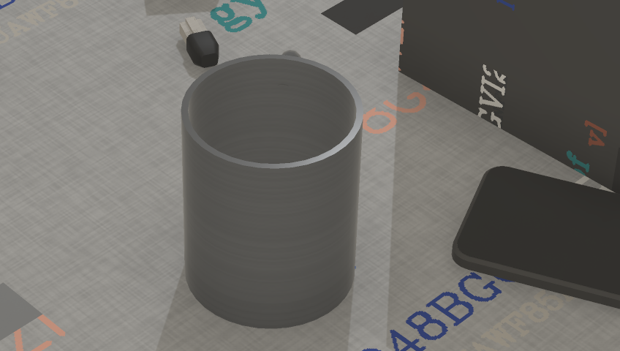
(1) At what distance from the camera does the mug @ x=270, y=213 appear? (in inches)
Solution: 32.3 inches
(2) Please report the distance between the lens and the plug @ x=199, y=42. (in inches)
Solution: 39.4 inches
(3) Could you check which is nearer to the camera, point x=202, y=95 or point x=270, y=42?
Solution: Point x=202, y=95
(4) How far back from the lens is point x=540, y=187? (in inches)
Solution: 36.6 inches
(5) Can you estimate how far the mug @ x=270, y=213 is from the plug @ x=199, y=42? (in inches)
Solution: 8.0 inches
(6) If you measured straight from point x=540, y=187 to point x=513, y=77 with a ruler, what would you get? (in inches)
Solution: 2.3 inches
